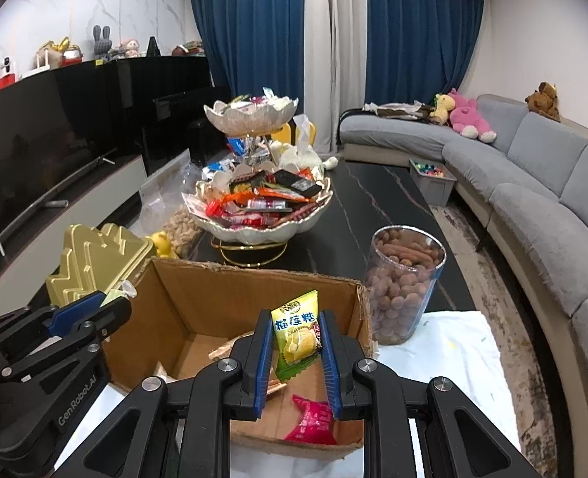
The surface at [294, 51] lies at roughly 1.88m from the camera.
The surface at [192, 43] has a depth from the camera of 1.84m.
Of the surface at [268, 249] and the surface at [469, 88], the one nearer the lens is the surface at [268, 249].
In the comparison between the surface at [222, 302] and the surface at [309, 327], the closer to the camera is the surface at [309, 327].
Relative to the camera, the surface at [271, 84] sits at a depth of 2.09m.
